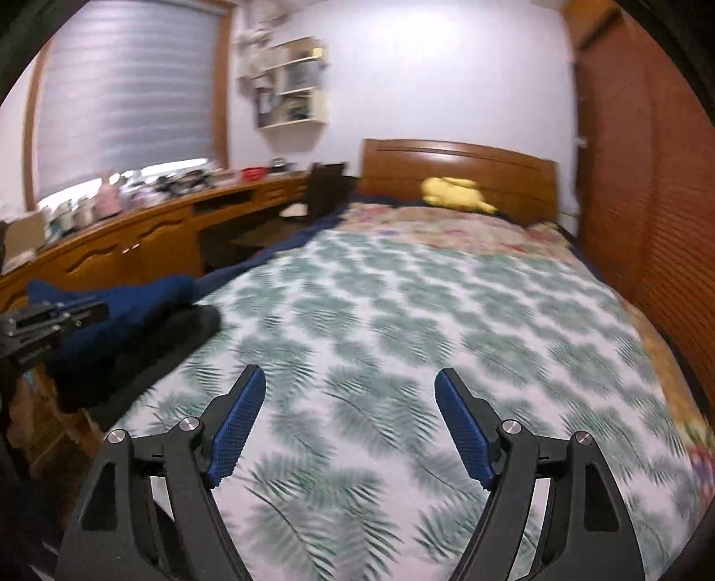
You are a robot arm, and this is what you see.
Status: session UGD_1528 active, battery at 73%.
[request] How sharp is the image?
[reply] Slightly soft and blurry
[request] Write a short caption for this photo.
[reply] A robot gripper reaches over a leaf-patterned cover on a bed in a bedroom with wooden furniture.
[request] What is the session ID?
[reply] The session ID is UGD_1528.
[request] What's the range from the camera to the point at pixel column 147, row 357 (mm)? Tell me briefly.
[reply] About 364 mm.
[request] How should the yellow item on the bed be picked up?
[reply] Grip it gently around its middle and lift it straight up, since it looks soft.
